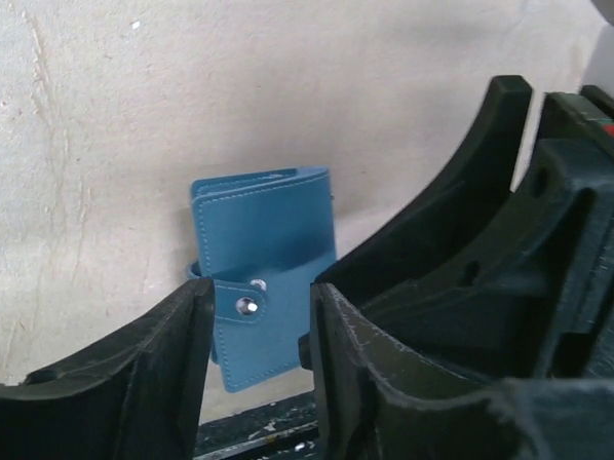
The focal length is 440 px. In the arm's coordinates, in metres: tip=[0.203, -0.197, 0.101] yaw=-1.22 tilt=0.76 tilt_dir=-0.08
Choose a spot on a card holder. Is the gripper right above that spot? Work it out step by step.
Card holder: at (263, 223)
Where the gripper would land: (215, 245)
Offset right in the picture ≈ 0.025 m
Offset up in the picture ≈ 0.009 m
Picture right, in the arm's axes = (cos(yaw), sin(yaw)) = (cos(-1.22), sin(-1.22)) = (0.344, -0.939)
Picture up, in the arm's axes = (-sin(yaw), cos(yaw)) = (0.939, 0.344)
Move = offset right × picture right + offset up × picture up = 0.025 × (0.344, -0.939) + 0.009 × (0.939, 0.344) = (0.017, -0.020) m
Target = tip + move = (0.203, -0.197) + (0.017, -0.020) = (0.220, -0.217) m
Distance to move = √(0.017² + (-0.020)²) = 0.026 m
Lined up (within 0.02 m)? 0.026 ≥ 0.02, so no
